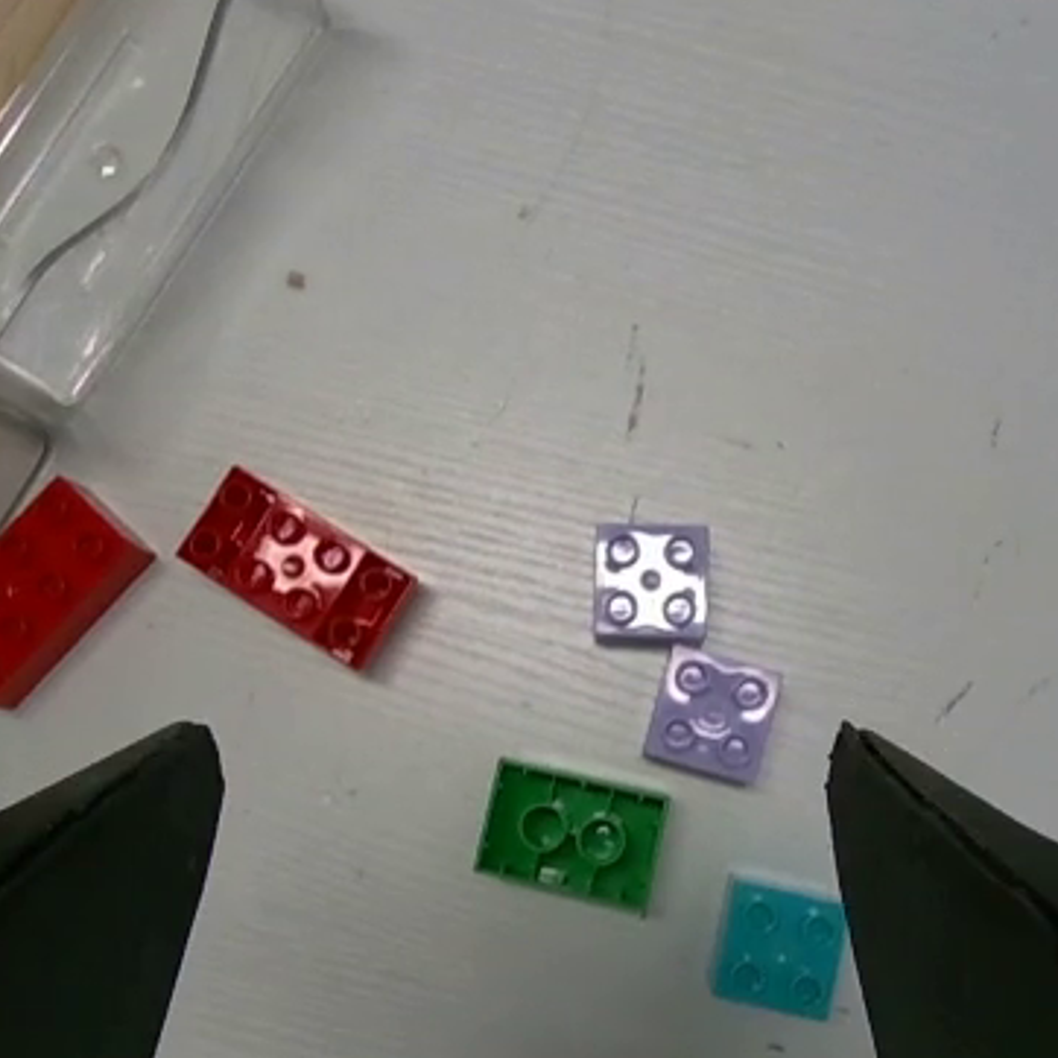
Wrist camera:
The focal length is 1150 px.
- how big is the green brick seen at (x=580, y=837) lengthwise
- 0.048 m
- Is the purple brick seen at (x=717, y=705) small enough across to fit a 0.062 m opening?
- Yes
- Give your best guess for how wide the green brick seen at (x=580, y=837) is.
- 0.032 m
